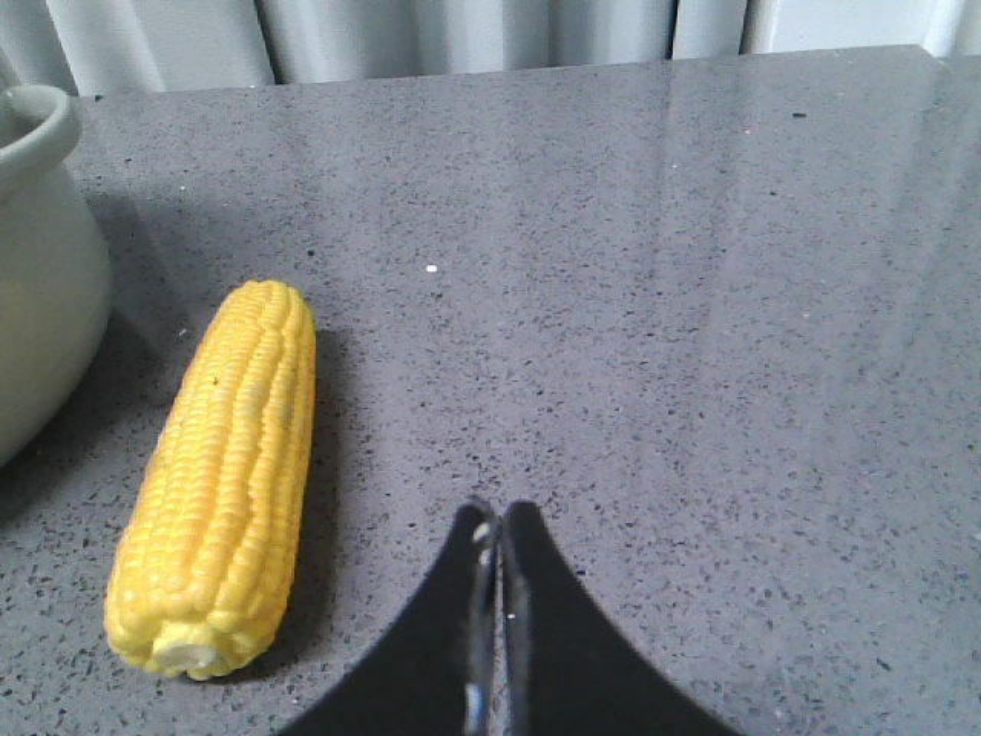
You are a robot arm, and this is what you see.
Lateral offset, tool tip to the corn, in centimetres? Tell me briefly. It comes to 8.1 cm left.
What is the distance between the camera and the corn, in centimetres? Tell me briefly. The camera is 22.5 cm from the corn.
